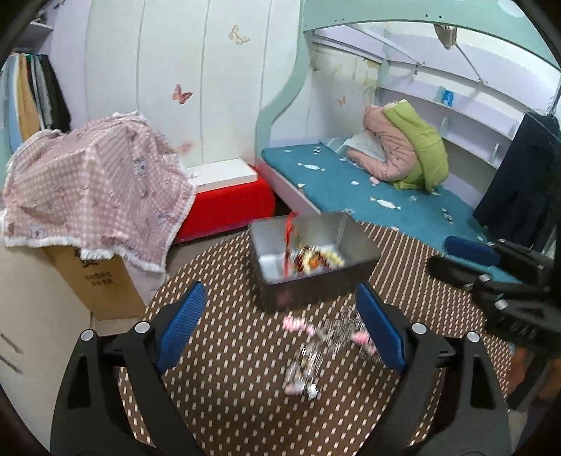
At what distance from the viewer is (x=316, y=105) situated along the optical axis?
143.6 cm

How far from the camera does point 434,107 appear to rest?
1.13 meters

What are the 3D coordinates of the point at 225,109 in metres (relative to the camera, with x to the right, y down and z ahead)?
(-0.350, -0.739, 1.191)

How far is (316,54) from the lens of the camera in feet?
3.84

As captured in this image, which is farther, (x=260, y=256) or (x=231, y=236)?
(x=231, y=236)

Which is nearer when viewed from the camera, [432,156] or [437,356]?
[437,356]

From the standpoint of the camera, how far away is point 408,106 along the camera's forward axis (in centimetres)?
107.0

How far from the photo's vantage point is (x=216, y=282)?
0.27 metres

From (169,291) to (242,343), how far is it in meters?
0.12

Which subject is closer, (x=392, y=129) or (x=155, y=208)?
(x=155, y=208)

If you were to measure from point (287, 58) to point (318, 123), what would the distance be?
58.6 cm

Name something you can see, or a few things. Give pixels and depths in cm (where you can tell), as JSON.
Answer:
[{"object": "silver metal tin", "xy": [333, 281], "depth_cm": 22.6}, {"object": "red cord", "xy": [288, 230]}, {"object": "round dotted tablecloth", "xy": [228, 351], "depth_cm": 19.6}]

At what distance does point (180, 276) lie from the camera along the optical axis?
0.27 metres

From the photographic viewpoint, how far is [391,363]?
6.1 centimetres

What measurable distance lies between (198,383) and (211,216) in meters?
1.10

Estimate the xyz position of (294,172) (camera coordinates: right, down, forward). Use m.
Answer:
(0.079, -0.303, 1.205)

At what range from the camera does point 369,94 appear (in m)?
1.55

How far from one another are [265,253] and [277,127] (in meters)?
1.33
